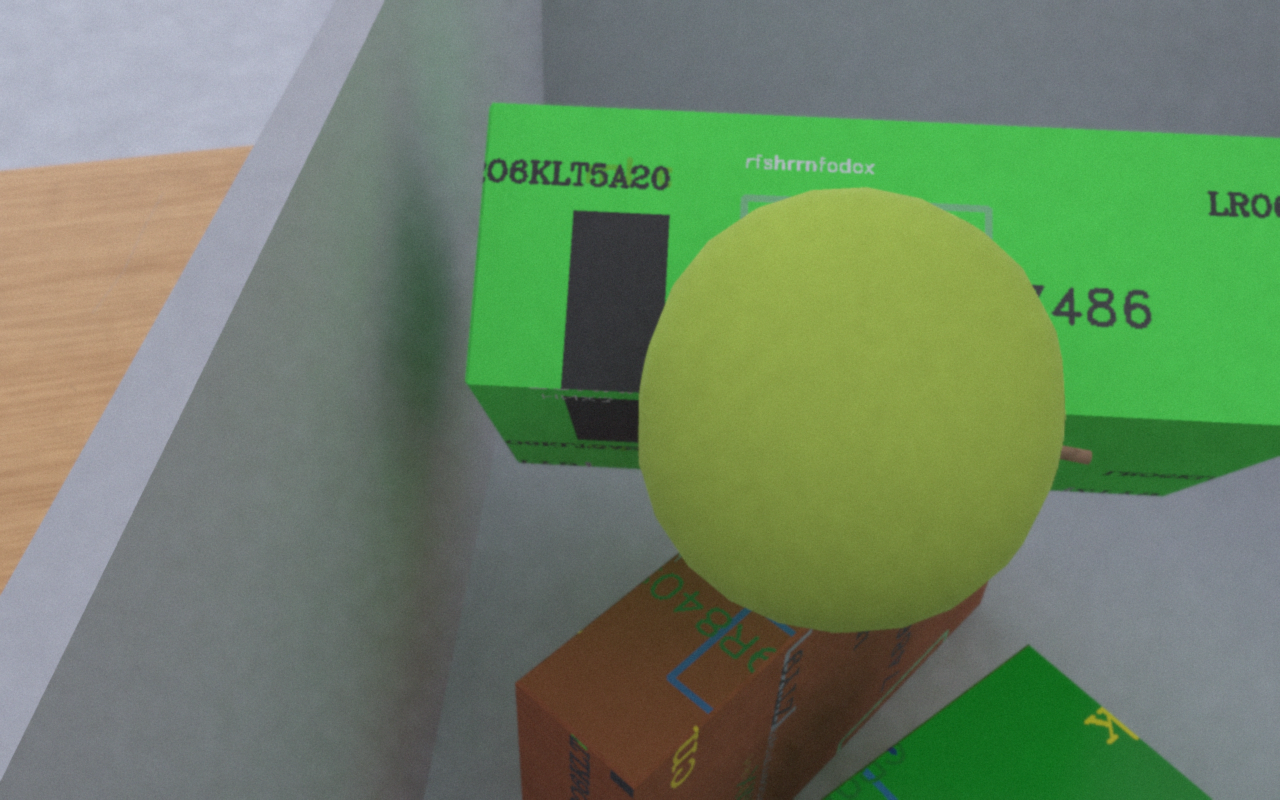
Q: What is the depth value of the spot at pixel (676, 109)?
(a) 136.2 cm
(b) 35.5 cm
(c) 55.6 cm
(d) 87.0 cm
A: c
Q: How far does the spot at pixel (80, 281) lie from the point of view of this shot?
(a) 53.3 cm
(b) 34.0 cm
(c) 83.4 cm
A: a
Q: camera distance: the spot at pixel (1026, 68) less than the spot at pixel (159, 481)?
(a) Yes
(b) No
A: b
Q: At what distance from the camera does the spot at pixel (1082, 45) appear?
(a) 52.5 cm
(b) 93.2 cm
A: a
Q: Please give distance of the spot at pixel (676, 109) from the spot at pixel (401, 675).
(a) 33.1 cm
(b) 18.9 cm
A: a
